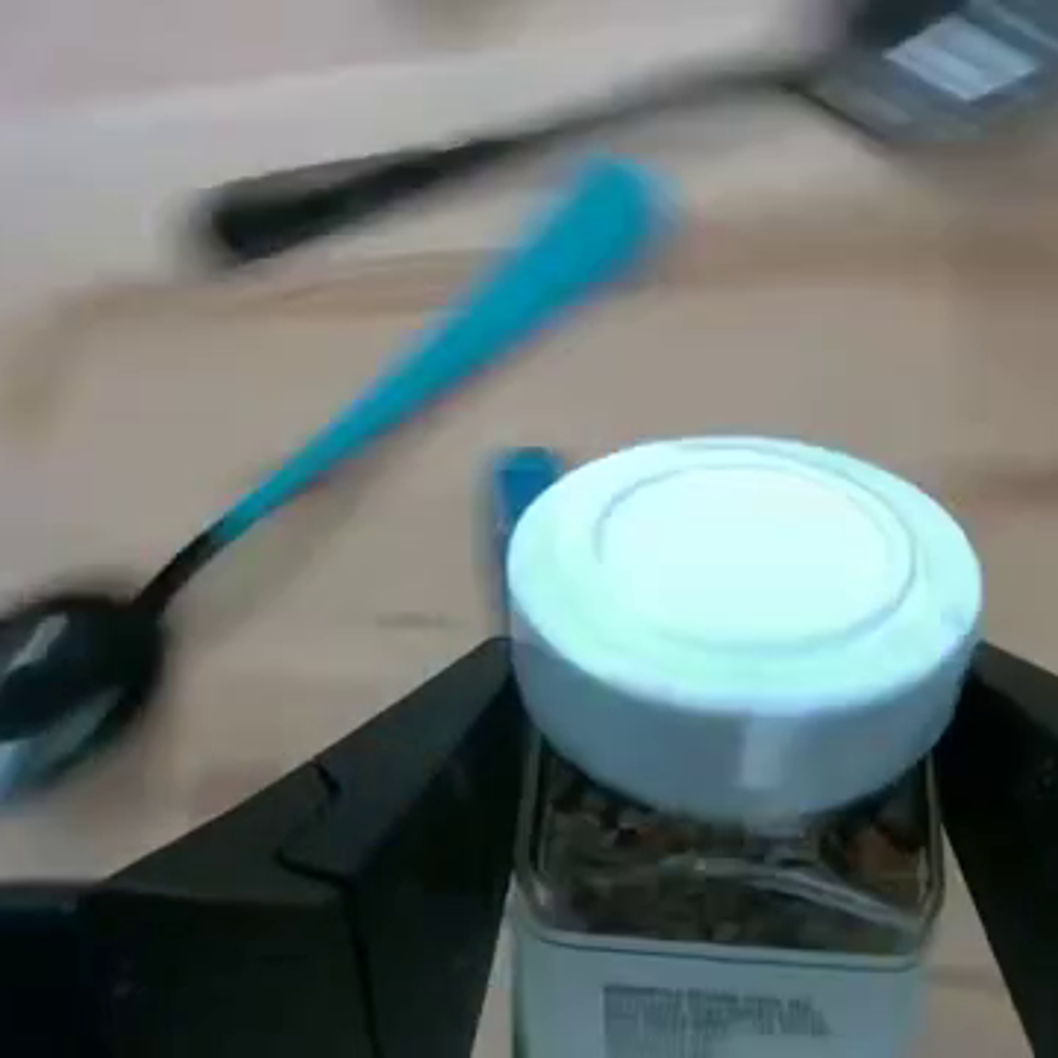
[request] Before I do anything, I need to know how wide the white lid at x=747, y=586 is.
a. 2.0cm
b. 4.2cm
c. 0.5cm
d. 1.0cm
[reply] b
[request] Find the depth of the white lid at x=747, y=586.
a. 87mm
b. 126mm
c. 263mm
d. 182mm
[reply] a
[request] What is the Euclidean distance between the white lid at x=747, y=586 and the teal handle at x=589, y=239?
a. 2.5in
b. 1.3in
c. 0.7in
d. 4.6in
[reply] d
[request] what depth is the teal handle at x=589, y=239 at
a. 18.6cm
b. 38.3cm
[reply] a
